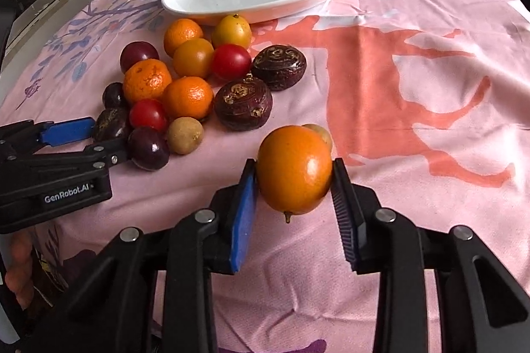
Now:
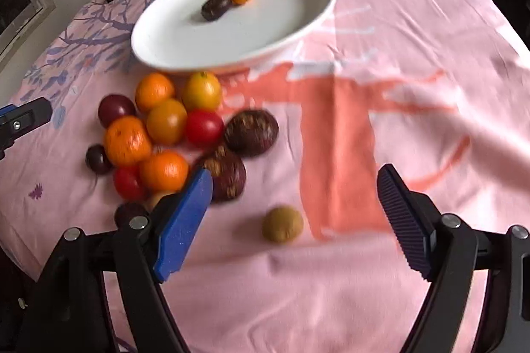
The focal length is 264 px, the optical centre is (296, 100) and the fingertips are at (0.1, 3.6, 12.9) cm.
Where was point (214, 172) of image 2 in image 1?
[242, 94]
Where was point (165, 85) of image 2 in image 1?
[194, 28]
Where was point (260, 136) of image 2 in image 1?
[289, 66]
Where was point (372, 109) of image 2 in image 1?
[395, 53]
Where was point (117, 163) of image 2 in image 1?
[135, 97]
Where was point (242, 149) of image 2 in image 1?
[270, 77]
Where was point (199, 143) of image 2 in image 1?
[226, 74]
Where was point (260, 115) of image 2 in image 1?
[288, 48]
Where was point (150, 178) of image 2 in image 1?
[174, 102]
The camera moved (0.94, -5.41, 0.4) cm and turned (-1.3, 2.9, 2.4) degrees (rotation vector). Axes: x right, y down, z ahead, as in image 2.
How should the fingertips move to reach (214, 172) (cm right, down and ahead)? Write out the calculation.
Same point in image 1: (242, 94)
Lens distortion: small
Corrected for the turn = (242, 94) rotated by (1.3, -2.9, -2.4) degrees = (228, 90)
Shift in y = 90 - 172 = -82 px
Pixels from centre = 90 - 100 = -10 px
Depth = (focal length * move down - pixels from centre * move ahead) / shift = (264 * (-5.41) - (-10) * 0.4) / (-82) = (-1428.24 - (-4)) / (-82) = -1424.24 / (-82) = 17.4 cm
Right of the camera: about -5.7 cm
Down from the camera: about 5.0 cm
Offset = (right, down, depth) - fingertips = (-5.7, 5.0, 17.4) - (0.1, 3.6, 12.9) = (-5.8, 1.4, 4.5) cm
Would the fingertips close on that exact spot? no
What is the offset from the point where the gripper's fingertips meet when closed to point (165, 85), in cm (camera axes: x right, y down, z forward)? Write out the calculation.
Same point in image 1: (194, 28)
Lens distortion: too large to triangulate
Estimated depth: about 21.4 cm
Right of the camera: about -11.6 cm
Down from the camera: about -1.3 cm
Offset = (right, down, depth) - fingertips = (-11.6, -1.3, 21.4) - (0.1, 3.6, 12.9) = (-11.7, -4.9, 8.5) cm
Would the fingertips close on that exact spot? no
